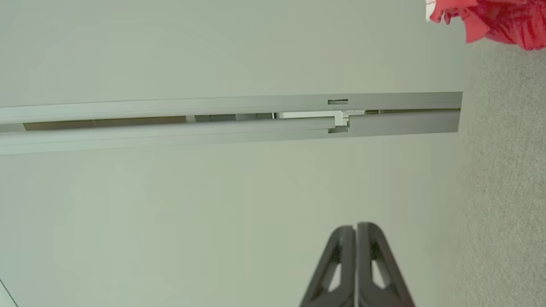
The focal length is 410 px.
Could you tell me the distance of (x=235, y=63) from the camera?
727mm

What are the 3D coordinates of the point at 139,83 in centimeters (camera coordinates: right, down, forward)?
(-21.9, -11.5, 76.2)

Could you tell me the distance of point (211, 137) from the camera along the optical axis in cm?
78.7

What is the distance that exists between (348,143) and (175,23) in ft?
1.137

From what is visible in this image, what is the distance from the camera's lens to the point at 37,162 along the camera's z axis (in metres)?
0.851

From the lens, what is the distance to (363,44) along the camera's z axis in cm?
68.4

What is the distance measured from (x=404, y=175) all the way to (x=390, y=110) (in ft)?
0.442

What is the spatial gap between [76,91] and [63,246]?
0.361 m

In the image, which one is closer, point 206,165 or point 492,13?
point 492,13

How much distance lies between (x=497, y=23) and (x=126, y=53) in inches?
26.29

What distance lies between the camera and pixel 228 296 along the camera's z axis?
0.970 metres

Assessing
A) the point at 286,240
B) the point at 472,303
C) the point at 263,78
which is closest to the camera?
the point at 472,303

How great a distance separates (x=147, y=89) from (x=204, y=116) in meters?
0.102

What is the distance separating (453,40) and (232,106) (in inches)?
15.30

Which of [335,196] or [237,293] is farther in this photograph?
[237,293]

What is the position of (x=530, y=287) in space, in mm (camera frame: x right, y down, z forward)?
(164, 85, 234)

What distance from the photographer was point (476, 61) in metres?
0.348

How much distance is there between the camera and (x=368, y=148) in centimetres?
76.2

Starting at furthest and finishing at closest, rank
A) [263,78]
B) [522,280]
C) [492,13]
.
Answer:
[263,78], [522,280], [492,13]

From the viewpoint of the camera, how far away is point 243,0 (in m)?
0.680

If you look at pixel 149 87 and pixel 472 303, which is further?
pixel 149 87

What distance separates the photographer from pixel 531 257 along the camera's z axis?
235 millimetres

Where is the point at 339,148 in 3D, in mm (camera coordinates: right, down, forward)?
(127, -9, 769)
